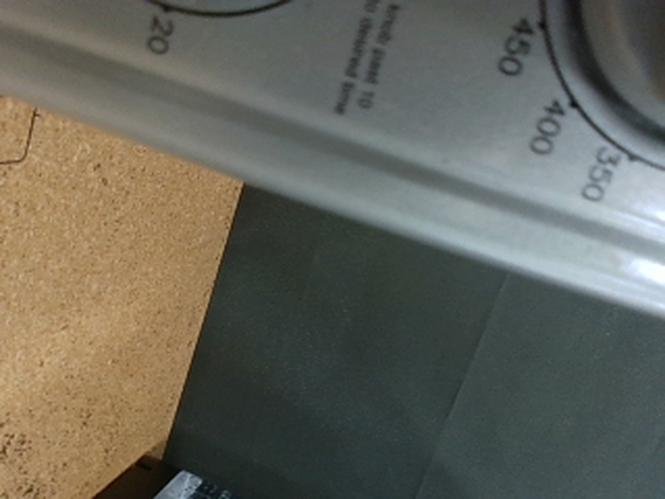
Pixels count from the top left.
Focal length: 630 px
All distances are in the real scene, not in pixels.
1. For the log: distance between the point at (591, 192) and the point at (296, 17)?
4.0cm
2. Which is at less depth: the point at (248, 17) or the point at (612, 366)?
the point at (248, 17)
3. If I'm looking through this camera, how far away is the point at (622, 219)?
7.6cm
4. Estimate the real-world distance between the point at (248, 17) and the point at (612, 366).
39.0cm
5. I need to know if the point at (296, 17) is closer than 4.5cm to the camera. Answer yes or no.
no
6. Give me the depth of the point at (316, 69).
7.6cm
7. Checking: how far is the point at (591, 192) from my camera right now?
7.6cm
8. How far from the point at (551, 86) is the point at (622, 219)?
1.8cm
